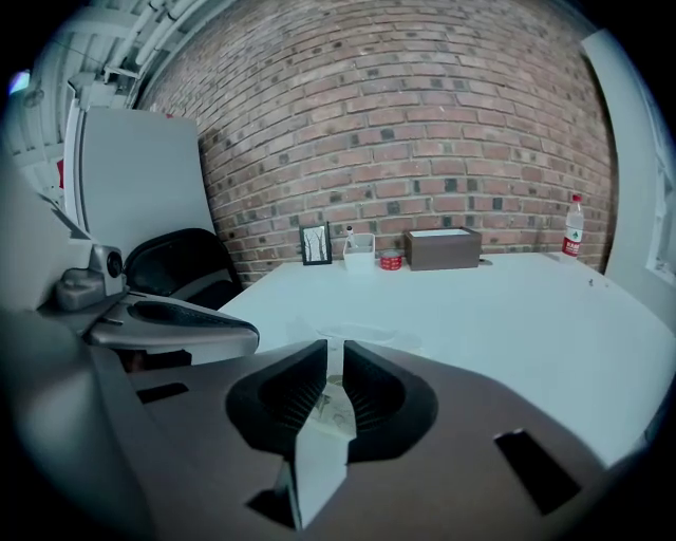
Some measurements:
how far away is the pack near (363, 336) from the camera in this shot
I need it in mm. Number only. 243
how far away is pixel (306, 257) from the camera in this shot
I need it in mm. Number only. 579
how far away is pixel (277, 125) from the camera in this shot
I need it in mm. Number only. 444
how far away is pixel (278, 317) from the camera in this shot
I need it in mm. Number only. 320
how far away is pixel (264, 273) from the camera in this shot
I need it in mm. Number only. 714
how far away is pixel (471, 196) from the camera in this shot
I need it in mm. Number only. 392
